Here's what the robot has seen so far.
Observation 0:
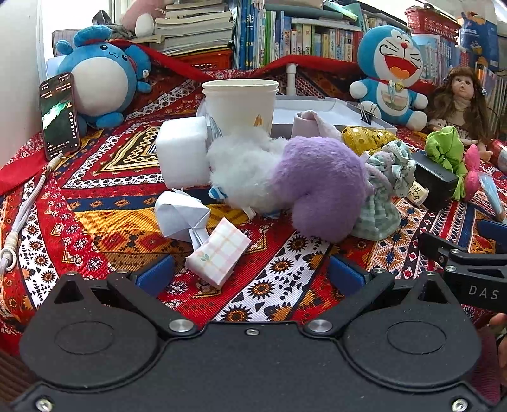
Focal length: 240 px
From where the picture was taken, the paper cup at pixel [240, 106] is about 199 millimetres away.
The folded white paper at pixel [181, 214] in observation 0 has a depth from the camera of 152 millimetres.
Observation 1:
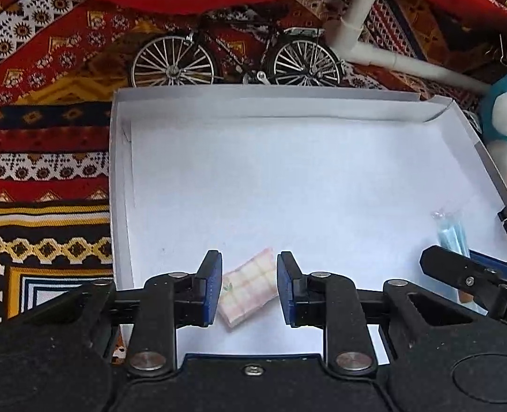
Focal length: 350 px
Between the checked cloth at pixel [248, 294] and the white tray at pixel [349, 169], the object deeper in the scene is the white tray.
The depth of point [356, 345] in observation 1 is 67 millimetres.
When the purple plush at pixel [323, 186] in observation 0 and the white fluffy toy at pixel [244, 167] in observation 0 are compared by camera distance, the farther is the white fluffy toy.
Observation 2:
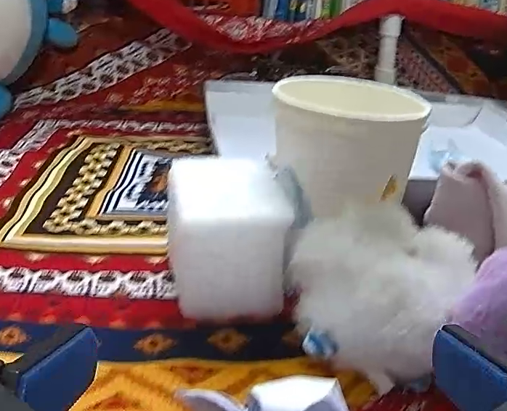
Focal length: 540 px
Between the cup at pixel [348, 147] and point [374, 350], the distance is 86 millimetres.
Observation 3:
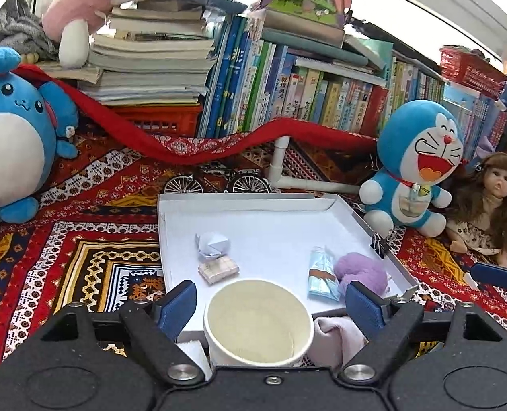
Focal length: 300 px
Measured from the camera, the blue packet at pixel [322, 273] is 354 millimetres away.
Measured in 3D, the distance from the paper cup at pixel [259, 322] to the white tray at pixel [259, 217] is 250 millimetres.
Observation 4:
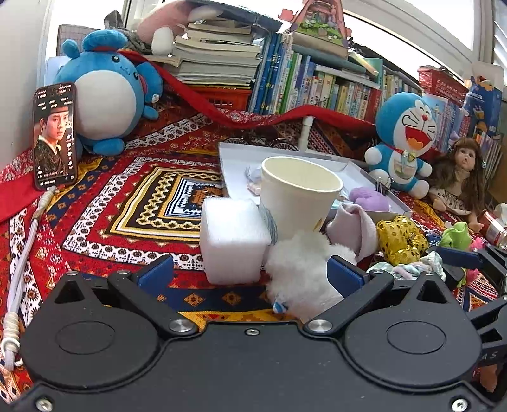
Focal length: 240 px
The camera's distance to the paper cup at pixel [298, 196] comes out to 182 millimetres.
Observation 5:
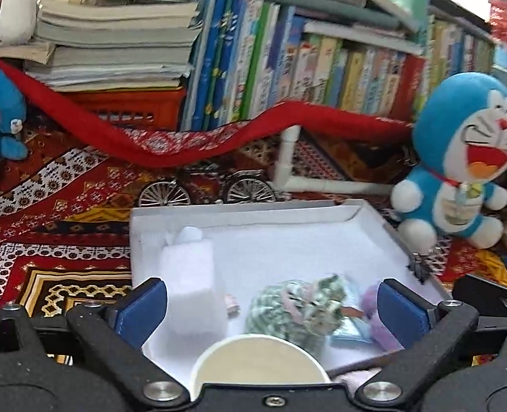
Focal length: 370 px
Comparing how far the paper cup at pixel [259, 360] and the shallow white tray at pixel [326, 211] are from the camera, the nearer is the paper cup.
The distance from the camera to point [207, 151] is 454 millimetres.
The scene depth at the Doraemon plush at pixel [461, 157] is 402 millimetres.
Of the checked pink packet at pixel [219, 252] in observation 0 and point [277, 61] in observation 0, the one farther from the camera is point [277, 61] in observation 0.
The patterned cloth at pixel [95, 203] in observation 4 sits 255 millimetres from the camera.
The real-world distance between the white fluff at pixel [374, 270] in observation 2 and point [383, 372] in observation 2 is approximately 42 millimetres.
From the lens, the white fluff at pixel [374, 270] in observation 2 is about 208 millimetres away.
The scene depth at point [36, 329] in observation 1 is 65 millimetres.
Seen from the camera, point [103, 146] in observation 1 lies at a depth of 213 millimetres.
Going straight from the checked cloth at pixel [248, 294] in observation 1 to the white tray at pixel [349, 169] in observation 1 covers 124 millimetres.
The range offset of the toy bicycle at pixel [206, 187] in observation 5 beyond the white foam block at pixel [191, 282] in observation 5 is 188 millimetres.
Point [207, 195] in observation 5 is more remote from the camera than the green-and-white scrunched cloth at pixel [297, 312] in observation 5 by 180 millimetres.
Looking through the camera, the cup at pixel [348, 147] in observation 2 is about 228 millimetres away.
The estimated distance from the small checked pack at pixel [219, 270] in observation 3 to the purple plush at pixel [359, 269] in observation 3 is 169 millimetres.
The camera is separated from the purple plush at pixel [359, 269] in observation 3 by 344 millimetres.
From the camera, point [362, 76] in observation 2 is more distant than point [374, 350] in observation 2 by 420 millimetres.
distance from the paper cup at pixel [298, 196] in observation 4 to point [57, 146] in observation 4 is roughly 346 millimetres
